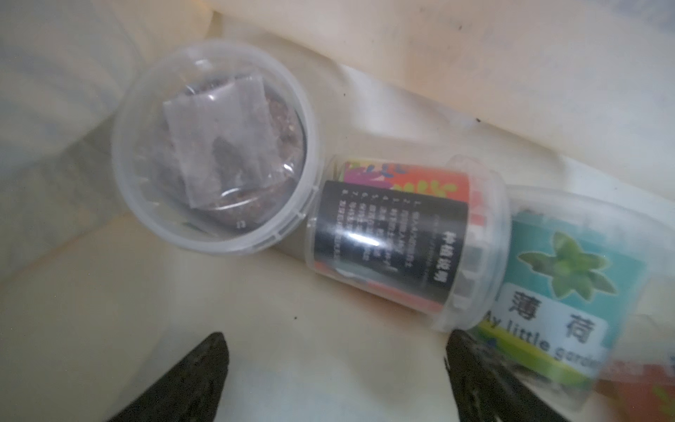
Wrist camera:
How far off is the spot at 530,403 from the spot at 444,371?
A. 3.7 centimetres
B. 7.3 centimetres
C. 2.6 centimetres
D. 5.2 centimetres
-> B. 7.3 centimetres
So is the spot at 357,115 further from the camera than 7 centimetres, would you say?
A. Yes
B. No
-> A. Yes
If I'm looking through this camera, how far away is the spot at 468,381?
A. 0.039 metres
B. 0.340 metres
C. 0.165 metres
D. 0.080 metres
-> D. 0.080 metres
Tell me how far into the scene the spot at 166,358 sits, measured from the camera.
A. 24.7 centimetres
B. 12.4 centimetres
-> B. 12.4 centimetres
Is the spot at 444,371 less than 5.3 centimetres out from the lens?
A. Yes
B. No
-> B. No
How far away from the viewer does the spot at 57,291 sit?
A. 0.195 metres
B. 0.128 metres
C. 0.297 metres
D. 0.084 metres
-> B. 0.128 metres
